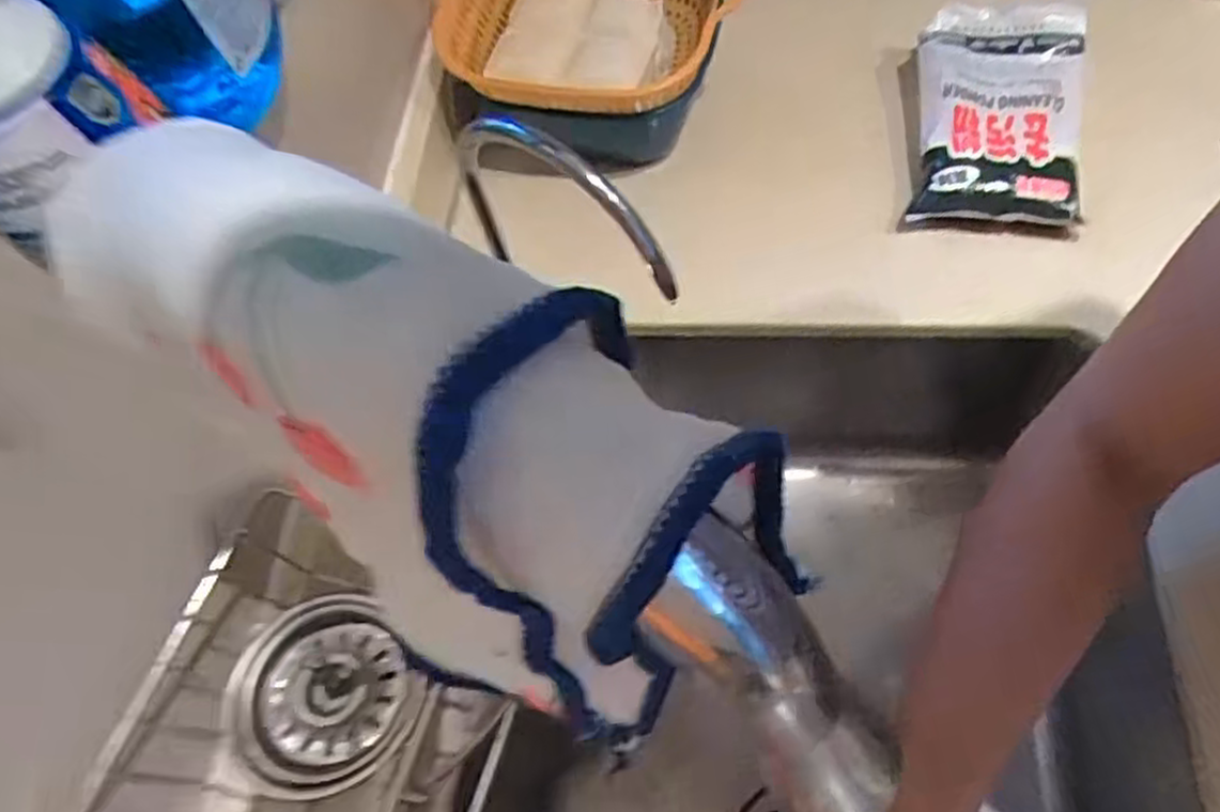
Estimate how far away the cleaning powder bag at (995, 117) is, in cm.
59.4
